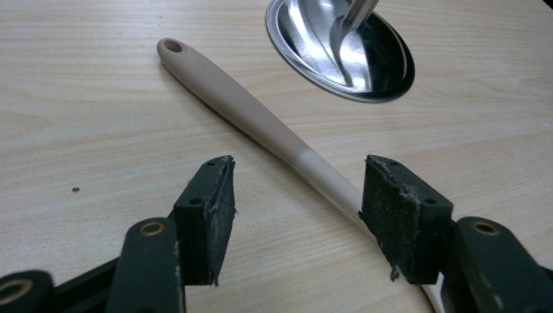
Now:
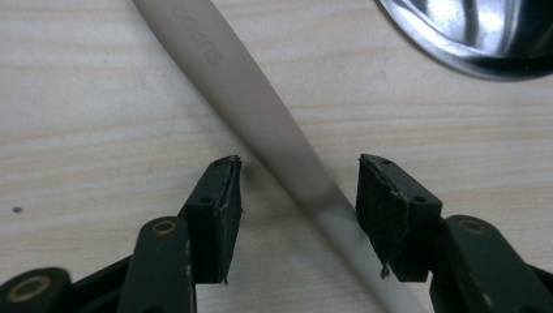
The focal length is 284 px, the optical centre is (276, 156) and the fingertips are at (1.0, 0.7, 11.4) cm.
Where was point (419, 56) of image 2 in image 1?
[326, 93]
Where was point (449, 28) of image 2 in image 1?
[337, 79]
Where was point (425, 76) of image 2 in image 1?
[333, 101]
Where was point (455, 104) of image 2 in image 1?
[354, 114]
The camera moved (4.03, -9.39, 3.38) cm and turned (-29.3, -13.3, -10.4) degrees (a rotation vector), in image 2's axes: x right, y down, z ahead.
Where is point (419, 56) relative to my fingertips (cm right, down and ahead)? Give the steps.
In image 1: (326, 93)
Lens distortion: small
With the camera's turn undone = (326, 93) rotated by (29.3, 13.3, 10.4) degrees = (460, -90)
Parallax in y = -90 - 56 = -146 px
Pixels from centre = -90 - 156 = -246 px
Depth = (focal length · move down - pixels from centre · move ahead) / parallax = (284 · (-9.39) - (-246) · 3.38) / (-146) = (-2666.76 - (-831.48)) / (-146) = -1835.28 / (-146) = 12.6 cm
Right of the camera = (x - centre x) · depth / focal length = (419 - 276) · 12.6 / 284 = 6.3 cm
Down from the camera = (y - centre y) · depth / focal length = (56 - 156) · 12.6 / 284 = -4.4 cm
Offset = (right, down, depth) - fingertips = (6.3, -4.4, 12.6) - (1.0, 0.7, 11.4) = (5.3, -5.1, 1.2) cm
Would the fingertips close on that exact spot? no
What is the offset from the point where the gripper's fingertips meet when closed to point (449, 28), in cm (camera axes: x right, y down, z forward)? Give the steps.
In image 1: (337, 79)
Lens distortion: small
With the camera's turn undone = (337, 79) rotated by (29.3, 13.3, 10.4) degrees = (487, -116)
Parallax in y = -116 - 28 = -144 px
Pixels from centre = -116 - 156 = -272 px
Depth = (focal length · move down - pixels from centre · move ahead) / parallax = (284 · (-9.39) - (-272) · 3.38) / (-144) = (-2666.76 - (-919.36)) / (-144) = -1747.4 / (-144) = 12.1 cm
Right of the camera = (x - centre x) · depth / focal length = (449 - 276) · 12.1 / 284 = 7.4 cm
Down from the camera = (y - centre y) · depth / focal length = (28 - 156) · 12.1 / 284 = -5.5 cm
Offset = (right, down, depth) - fingertips = (7.4, -5.5, 12.1) - (1.0, 0.7, 11.4) = (6.4, -6.2, 0.7) cm
Would the fingertips close on that exact spot? no
